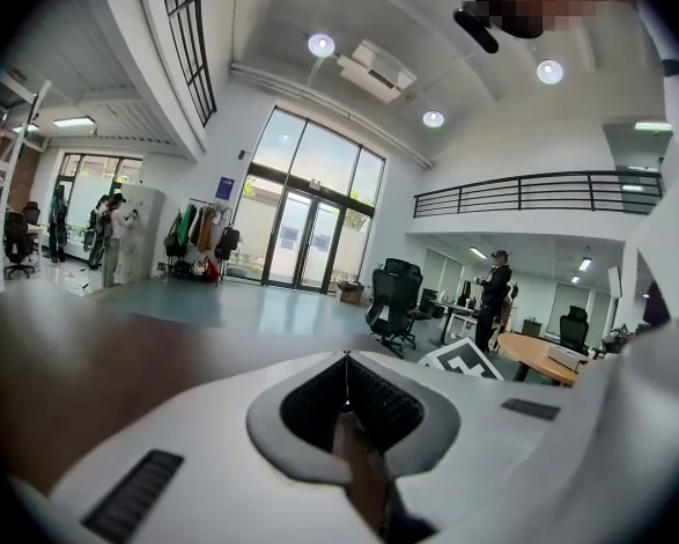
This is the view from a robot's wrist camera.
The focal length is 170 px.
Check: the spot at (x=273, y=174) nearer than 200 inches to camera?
Yes
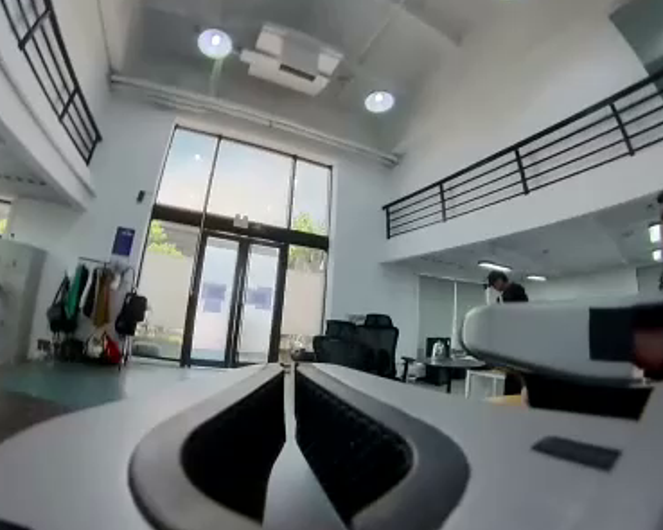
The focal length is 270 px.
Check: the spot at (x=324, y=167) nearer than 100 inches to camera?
No
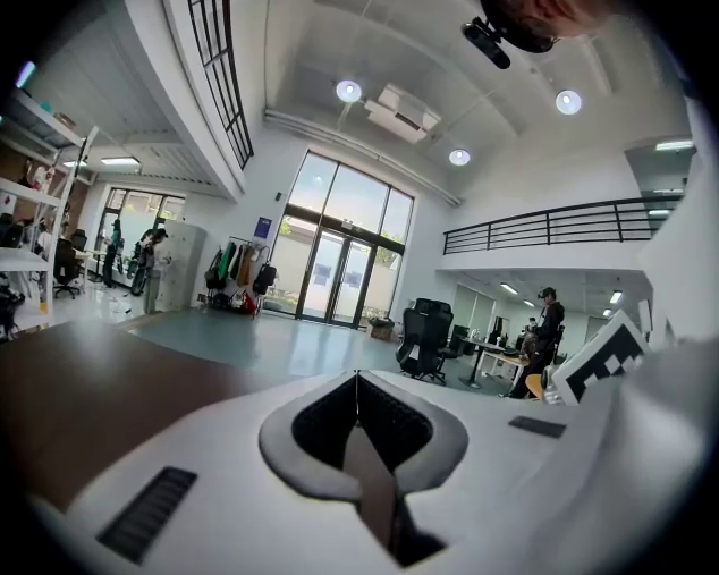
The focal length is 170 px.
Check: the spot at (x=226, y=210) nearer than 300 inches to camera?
Yes
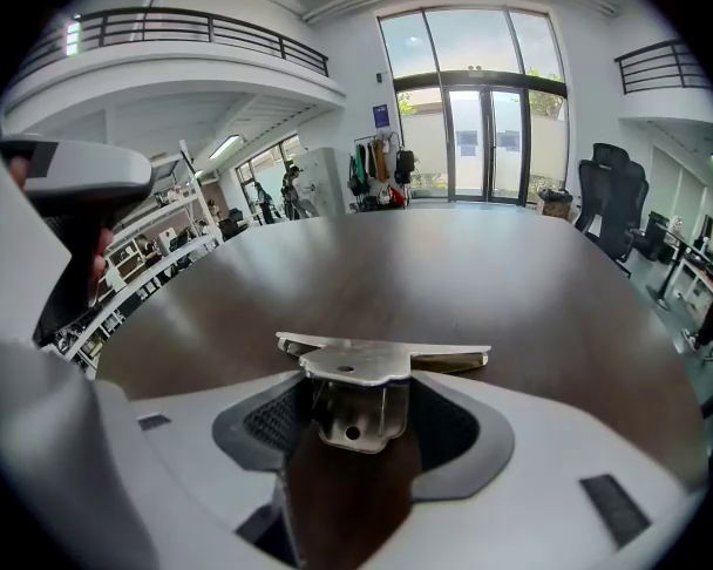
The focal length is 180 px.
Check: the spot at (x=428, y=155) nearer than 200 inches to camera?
Yes
